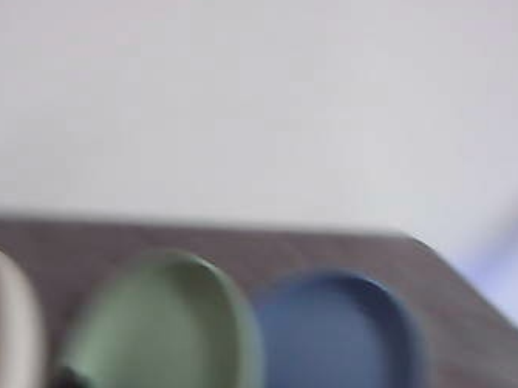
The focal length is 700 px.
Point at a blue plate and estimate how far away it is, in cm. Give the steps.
Position in the image: (340, 340)
Edge pixels: (266, 387), (421, 370)
Size in pixels = sqrt((421 - 266)^2 + (387 - 370)^2) = 156 px
True size ≈ 13.6 cm
Depth = focal length * true size / size in pixels = 700 * 13.6 / 156 = 61.0 cm
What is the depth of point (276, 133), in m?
0.918
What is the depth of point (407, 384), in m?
0.553
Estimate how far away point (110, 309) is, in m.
0.542
